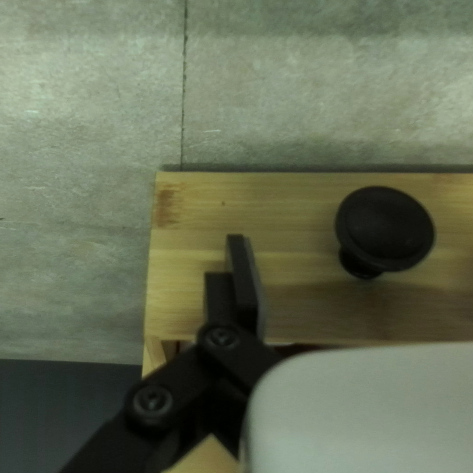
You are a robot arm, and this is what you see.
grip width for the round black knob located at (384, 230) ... 32 mm
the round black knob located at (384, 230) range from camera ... 160 mm
